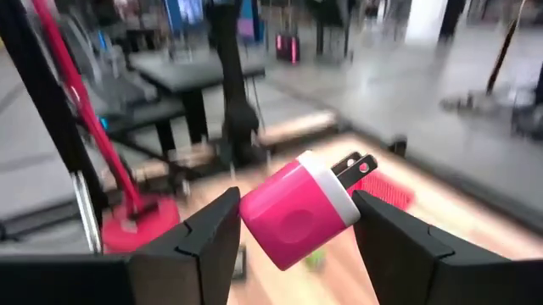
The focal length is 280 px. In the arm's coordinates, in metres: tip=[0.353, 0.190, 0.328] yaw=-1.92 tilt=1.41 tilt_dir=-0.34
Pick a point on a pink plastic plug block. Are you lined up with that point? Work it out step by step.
Pink plastic plug block: at (299, 210)
Going straight down, the gripper lands at: (298, 201)
Offset right in the image ≈ -0.001 m
Offset up in the image ≈ -0.015 m
Image right, in the arm's axes = (cos(yaw), sin(yaw)) = (cos(-1.92), sin(-1.92)) = (-0.342, -0.940)
Image up, in the arm's axes = (-sin(yaw), cos(yaw)) = (0.940, -0.342)
Move = offset right × image right + offset up × image up = -0.001 × (-0.342, -0.940) + (-0.015) × (0.940, -0.342) = (-0.014, 0.006) m
Goal = tip + move = (0.353, 0.190) + (-0.014, 0.006) = (0.339, 0.196) m
Length of the move = √((-0.014)² + 0.006²) = 0.015 m
Lined up (within 0.02 m)? 0.015 < 0.02, so yes
